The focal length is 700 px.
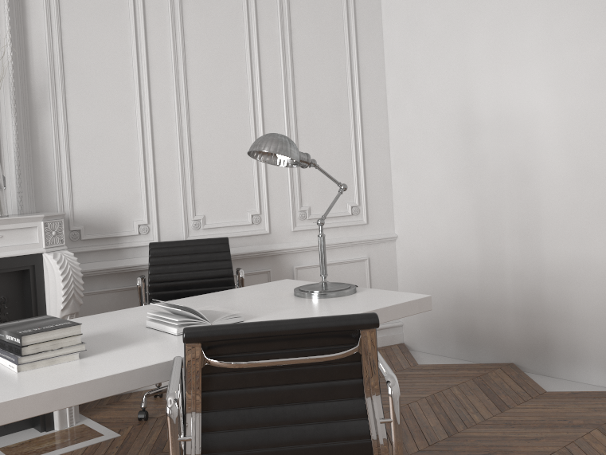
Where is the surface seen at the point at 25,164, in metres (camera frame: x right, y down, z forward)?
(-1.59, -0.36, 3.98)

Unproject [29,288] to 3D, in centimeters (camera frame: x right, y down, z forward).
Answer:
(-144, 32, 366)

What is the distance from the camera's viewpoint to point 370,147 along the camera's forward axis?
504 cm

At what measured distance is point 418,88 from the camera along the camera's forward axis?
487cm

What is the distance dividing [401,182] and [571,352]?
1592 millimetres

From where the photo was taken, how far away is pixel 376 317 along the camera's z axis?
172cm

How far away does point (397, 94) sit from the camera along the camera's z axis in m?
5.01

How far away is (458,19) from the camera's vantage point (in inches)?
180

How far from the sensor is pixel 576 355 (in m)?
4.22

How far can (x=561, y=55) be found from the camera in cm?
408

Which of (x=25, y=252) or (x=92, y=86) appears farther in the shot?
(x=92, y=86)

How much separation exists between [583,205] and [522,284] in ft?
2.07

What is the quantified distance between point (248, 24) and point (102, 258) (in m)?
1.79

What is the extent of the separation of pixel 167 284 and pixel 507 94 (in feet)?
7.78

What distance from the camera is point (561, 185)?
13.7 ft

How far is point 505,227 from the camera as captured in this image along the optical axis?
14.7 feet

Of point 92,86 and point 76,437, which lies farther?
point 92,86

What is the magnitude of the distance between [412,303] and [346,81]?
2513 millimetres

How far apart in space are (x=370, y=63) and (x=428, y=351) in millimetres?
2079

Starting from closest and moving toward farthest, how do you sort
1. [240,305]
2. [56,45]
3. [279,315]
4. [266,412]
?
[266,412] < [279,315] < [240,305] < [56,45]

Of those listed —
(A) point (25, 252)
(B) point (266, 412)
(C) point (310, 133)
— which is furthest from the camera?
(C) point (310, 133)

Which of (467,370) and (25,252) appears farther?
(467,370)

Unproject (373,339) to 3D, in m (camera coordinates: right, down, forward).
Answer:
(0.17, 0.27, 1.76)
